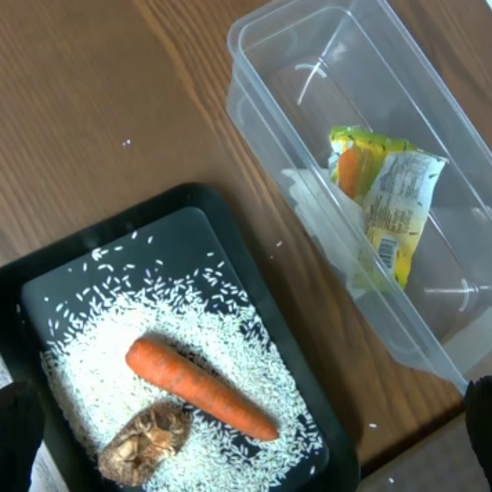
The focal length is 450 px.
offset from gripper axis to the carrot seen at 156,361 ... Left: 7.3 centimetres; down: 15.2 centimetres
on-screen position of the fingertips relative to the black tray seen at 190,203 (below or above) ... Below
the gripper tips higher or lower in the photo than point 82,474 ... Higher
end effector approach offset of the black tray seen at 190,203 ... 28.5 centimetres
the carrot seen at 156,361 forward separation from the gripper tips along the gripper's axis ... 18.9 centimetres
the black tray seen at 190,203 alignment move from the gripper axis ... Left: 5.5 centimetres; down: 6.4 centimetres
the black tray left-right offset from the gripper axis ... Left: 5.5 centimetres
